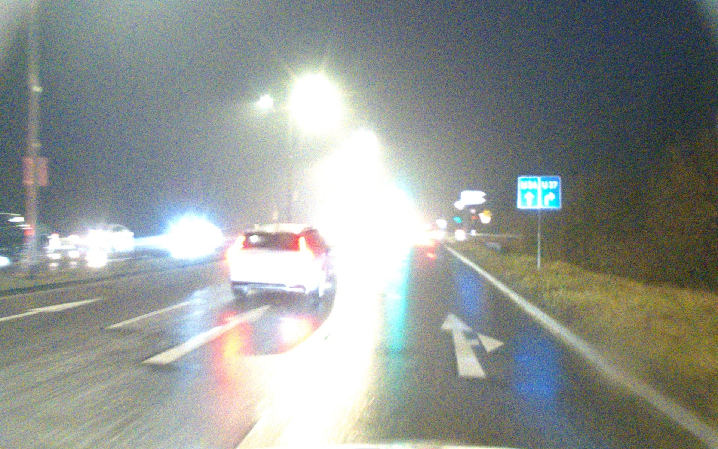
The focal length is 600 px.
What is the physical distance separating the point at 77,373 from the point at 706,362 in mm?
6233

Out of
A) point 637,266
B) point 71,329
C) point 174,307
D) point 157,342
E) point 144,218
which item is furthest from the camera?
point 144,218

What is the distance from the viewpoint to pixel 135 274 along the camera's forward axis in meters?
16.7

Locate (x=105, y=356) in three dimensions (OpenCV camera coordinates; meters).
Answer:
(-2.91, 1.44, 6.78)

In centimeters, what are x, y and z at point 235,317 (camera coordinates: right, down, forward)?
(-207, 147, 969)

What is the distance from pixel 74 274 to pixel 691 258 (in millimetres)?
16546

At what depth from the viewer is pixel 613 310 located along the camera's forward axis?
9814 millimetres

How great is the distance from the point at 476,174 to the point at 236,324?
61261mm

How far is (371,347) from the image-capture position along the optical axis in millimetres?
7618

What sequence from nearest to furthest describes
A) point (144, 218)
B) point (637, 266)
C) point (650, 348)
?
point (650, 348) < point (637, 266) < point (144, 218)

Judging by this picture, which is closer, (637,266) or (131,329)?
(131,329)

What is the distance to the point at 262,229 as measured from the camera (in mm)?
11581

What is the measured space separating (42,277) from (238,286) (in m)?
6.19

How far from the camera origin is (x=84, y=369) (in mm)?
6206

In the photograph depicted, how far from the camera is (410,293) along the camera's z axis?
14077mm

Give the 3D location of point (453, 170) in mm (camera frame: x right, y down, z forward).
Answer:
(10030, -5423, 68596)

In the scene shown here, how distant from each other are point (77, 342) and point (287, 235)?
439 centimetres

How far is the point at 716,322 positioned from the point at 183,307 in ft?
28.2

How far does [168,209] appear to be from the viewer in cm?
7172

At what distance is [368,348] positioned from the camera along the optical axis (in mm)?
7583

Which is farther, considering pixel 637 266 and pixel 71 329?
pixel 637 266

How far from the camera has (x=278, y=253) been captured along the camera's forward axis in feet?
35.9

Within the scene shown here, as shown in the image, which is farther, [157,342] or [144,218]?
[144,218]
